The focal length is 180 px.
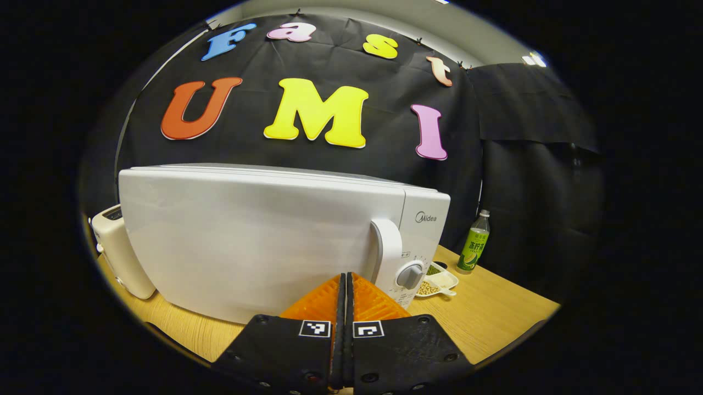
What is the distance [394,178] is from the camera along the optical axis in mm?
630

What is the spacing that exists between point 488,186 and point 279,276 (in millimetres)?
1003

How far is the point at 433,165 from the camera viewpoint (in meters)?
0.67

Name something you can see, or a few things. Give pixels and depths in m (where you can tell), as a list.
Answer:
- food tray [436, 281]: 0.331 m
- green bottle [474, 249]: 0.346 m
- cream toaster [118, 249]
- microwave [257, 241]: 0.130 m
- wooden counter [494, 308]

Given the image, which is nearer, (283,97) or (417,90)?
(283,97)

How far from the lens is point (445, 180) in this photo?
693mm

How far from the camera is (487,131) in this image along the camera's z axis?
2.209 feet

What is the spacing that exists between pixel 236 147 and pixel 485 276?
0.87m

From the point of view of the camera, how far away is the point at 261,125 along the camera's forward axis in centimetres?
47.0

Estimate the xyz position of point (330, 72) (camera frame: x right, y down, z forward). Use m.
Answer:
(-0.070, -0.558, 0.502)

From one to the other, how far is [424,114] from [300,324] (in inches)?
32.51

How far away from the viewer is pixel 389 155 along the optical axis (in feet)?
2.01

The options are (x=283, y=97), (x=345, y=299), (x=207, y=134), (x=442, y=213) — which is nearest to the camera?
(x=345, y=299)

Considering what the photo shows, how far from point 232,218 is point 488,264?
3.497 ft

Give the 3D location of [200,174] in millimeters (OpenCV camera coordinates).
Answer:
(-123, -25, 106)

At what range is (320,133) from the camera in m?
0.54

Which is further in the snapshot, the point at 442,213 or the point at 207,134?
the point at 207,134

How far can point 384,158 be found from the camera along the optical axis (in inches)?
23.98
